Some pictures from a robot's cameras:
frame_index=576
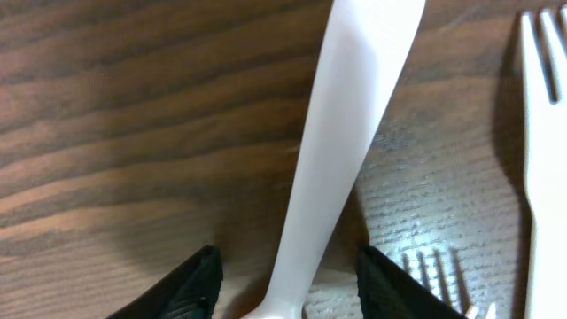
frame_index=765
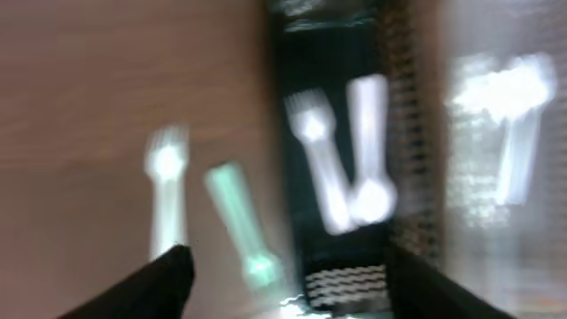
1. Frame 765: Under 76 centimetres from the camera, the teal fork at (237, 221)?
Yes
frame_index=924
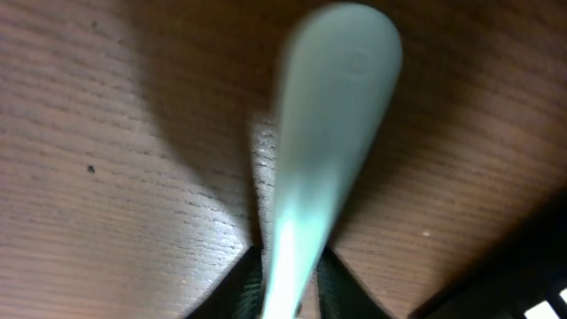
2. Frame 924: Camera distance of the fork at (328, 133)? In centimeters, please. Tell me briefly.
The fork at (328, 133) sits about 6.9 centimetres away.
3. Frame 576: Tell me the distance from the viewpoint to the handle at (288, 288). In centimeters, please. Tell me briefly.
Close to 10.0 centimetres.
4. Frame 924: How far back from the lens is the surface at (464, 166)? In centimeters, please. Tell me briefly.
Around 7.9 centimetres.
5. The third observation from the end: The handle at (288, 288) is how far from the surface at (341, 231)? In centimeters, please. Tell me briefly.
About 2.8 centimetres.
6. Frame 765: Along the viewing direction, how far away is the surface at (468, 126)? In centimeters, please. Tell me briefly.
That's 31.7 centimetres.
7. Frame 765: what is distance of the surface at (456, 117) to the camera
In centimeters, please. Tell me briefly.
Approximately 31.7 centimetres.
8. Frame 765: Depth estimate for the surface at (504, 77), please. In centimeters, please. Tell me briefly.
It's roughly 31.9 centimetres from the lens.
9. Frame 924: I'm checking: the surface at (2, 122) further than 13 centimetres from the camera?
No
